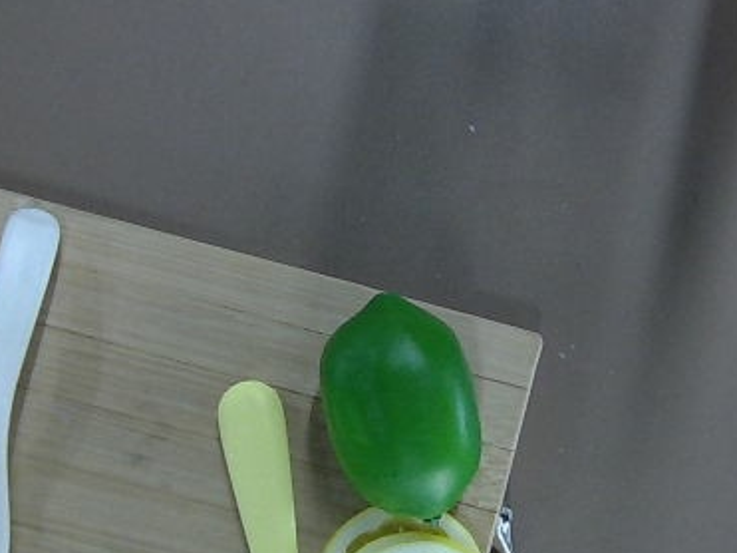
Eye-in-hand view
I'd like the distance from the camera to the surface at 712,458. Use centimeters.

32.8cm

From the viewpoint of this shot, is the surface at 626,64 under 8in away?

nope

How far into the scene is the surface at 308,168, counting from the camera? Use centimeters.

35.0cm

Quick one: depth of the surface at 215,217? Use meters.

0.349m

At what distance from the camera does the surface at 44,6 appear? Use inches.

14.3in

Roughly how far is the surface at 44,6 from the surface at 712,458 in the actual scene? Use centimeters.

30.0cm

